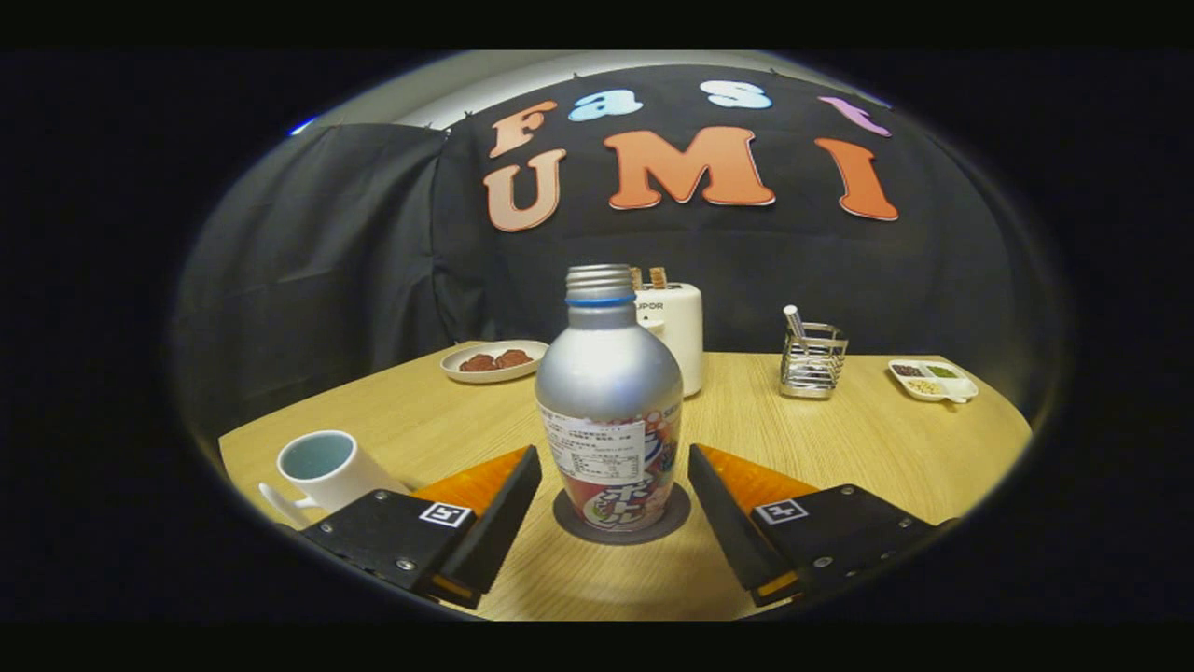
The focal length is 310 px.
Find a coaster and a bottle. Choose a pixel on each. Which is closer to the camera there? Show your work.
Coaster: at (571, 519), depth ~ 19.4 cm
Bottle: at (609, 392), depth ~ 12.9 cm
Compare the depths: 12.9 < 19.4
Closer: bottle
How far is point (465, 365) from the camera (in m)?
0.540
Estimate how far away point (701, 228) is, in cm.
63.6
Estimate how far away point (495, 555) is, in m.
0.079
